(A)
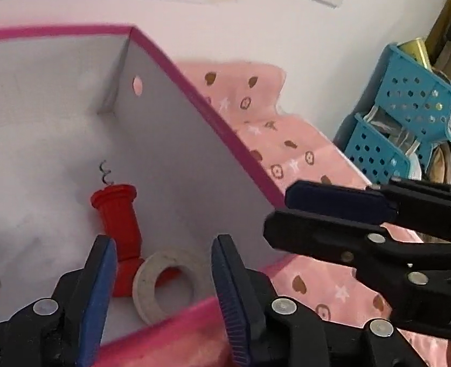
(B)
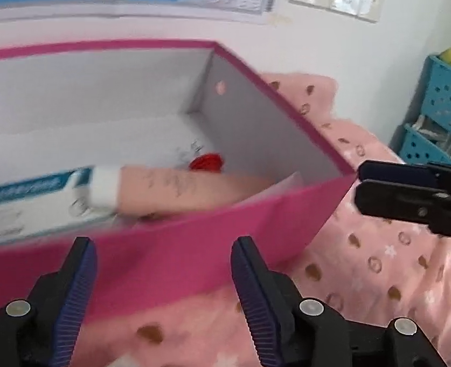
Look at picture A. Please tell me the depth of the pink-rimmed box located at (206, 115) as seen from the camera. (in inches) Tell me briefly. I'd estimate 9.0 inches.
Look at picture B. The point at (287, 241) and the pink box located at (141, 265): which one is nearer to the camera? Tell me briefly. The pink box located at (141, 265) sits closer.
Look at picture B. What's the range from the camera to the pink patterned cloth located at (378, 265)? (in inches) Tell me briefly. Around 12.7 inches.
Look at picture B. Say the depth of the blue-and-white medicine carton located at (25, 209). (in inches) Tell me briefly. 9.2 inches from the camera.
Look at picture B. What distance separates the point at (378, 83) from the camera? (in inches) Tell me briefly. Depth: 26.9 inches.
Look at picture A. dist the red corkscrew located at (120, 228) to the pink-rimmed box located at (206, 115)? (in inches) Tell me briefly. About 4.0 inches, straight-line.
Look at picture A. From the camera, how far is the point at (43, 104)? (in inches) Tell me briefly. Estimated at 10.5 inches.
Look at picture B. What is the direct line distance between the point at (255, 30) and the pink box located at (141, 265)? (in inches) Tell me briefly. Looks like 14.8 inches.
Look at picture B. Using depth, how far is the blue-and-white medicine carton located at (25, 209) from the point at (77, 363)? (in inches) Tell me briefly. About 5.1 inches.
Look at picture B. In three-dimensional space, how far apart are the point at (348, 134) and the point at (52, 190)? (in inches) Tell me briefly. They're about 17.7 inches apart.
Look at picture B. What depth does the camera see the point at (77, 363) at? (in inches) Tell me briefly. About 7.2 inches from the camera.
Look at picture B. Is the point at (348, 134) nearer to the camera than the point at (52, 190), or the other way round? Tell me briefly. The nearer one is the point at (52, 190).
